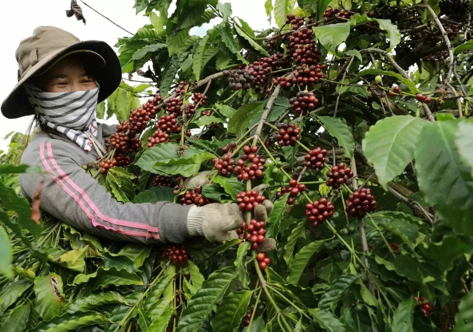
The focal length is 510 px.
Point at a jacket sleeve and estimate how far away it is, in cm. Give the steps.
Pixel: (97, 200)
Opposite edges: (21, 162), (183, 240)
Size in pixels = sqrt((183 - 21)^2 + (240 - 162)^2) = 180 px
Physical size: about 46.5 cm
Distance from the camera = focal length * physical size / size in pixels = 510 * 46.5 / 180 = 131.8 cm
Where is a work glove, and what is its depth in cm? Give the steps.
Pixel: (226, 222)
Opposite edges: (187, 219), (266, 221)
Size in pixels = sqrt((266 - 187)^2 + (221 - 219)^2) = 79 px
Physical size: about 18.6 cm
Distance from the camera = focal length * physical size / size in pixels = 510 * 18.6 / 79 = 120.1 cm
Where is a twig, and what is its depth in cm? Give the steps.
Pixel: (361, 224)
Opposite edges: (352, 157), (372, 293)
Size in pixels = sqrt((372 - 352)^2 + (293 - 157)^2) = 137 px
Physical size: about 31.9 cm
Distance from the camera = focal length * physical size / size in pixels = 510 * 31.9 / 137 = 118.8 cm
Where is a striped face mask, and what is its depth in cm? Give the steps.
Pixel: (68, 112)
Opposite edges: (24, 88), (96, 129)
Size in pixels = sqrt((96 - 24)^2 + (129 - 88)^2) = 83 px
Physical size: about 24.9 cm
Distance from the camera = focal length * physical size / size in pixels = 510 * 24.9 / 83 = 153.0 cm
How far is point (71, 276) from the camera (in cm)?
131.5
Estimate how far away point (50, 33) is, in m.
1.588
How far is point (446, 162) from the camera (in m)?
0.842
